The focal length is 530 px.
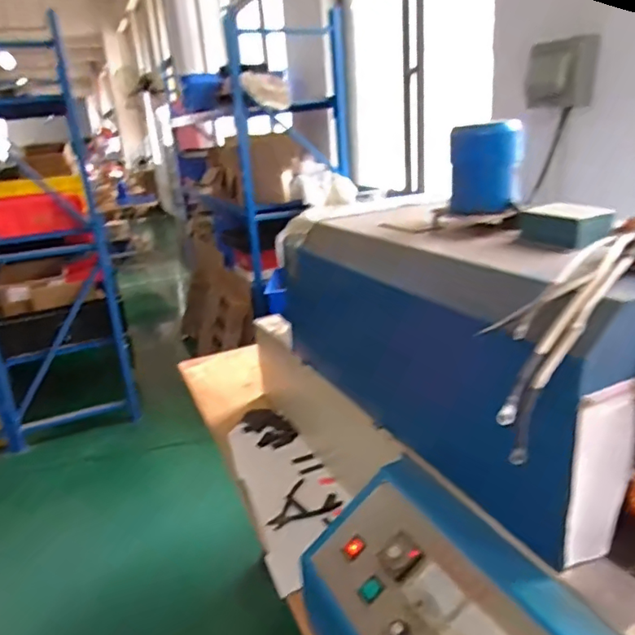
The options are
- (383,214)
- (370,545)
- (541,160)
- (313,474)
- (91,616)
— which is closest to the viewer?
(370,545)

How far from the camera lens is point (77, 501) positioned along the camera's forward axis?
2.29m

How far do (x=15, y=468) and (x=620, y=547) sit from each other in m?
2.37

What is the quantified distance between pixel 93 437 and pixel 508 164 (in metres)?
2.17

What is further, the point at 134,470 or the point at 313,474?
the point at 134,470

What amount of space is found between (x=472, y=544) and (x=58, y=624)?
7.384 feet

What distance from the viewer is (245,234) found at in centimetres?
290.8

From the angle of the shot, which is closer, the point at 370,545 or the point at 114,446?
the point at 370,545

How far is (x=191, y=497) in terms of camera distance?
244.9 centimetres

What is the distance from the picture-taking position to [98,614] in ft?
7.48

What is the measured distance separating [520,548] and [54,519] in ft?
7.23

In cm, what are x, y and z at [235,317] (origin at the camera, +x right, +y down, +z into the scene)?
(-45.7, 0.2, 294.2)

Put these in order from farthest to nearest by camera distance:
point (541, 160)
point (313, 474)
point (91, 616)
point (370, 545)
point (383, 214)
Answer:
point (91, 616) → point (541, 160) → point (313, 474) → point (383, 214) → point (370, 545)

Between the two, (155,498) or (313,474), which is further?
(155,498)

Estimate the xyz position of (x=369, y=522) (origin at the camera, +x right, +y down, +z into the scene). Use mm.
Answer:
(73, 288, 742)

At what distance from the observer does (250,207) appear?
2753mm

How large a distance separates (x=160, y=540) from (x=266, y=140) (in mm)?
1953

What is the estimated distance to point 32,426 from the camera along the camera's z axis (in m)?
2.46

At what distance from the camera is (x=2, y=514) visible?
2155 mm

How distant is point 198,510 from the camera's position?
245.9cm

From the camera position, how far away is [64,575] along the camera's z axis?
224.8cm

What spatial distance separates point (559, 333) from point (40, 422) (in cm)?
257.3

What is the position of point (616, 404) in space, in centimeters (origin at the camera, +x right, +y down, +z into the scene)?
(30.6, 8.9, 54.0)
